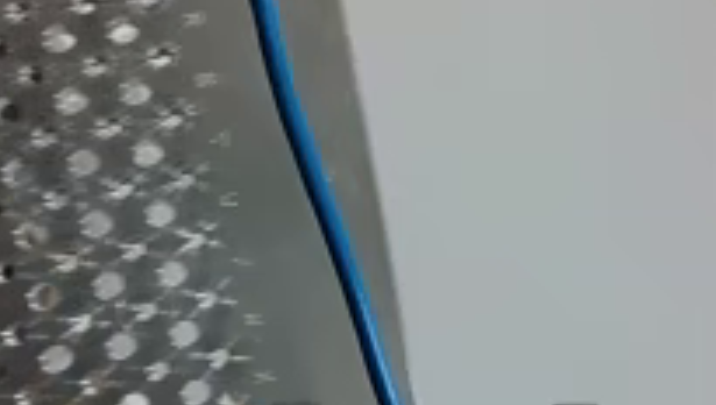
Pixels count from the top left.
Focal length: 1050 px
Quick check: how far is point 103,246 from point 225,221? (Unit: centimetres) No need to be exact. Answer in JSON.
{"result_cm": 4}

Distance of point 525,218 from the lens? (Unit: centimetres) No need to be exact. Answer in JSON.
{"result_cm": 37}

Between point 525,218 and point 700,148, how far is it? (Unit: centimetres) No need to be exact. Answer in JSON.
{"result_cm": 7}

